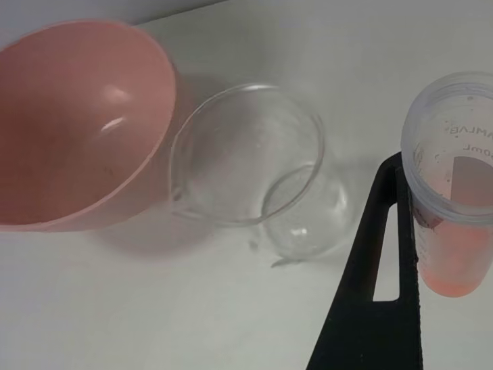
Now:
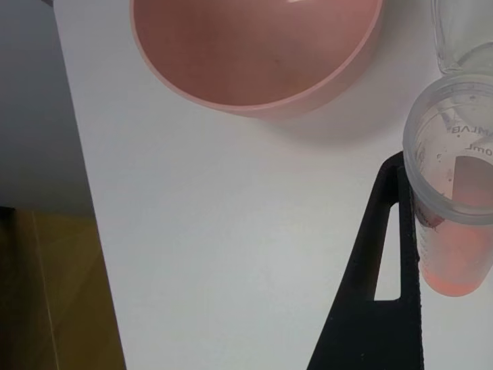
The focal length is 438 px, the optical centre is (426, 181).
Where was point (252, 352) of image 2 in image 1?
out of view
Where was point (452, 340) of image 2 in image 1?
out of view
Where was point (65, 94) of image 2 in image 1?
out of view
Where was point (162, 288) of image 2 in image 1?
out of view
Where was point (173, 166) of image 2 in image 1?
out of view
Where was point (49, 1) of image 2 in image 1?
out of view
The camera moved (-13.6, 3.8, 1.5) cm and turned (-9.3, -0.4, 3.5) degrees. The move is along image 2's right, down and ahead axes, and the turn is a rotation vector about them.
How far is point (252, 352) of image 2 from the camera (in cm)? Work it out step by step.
Match in image 1: out of view, so can't triangulate
Depth ≈ 28.8 cm
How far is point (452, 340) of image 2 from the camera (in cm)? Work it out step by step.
Match in image 1: out of view, so can't triangulate
Depth ≈ 28.1 cm
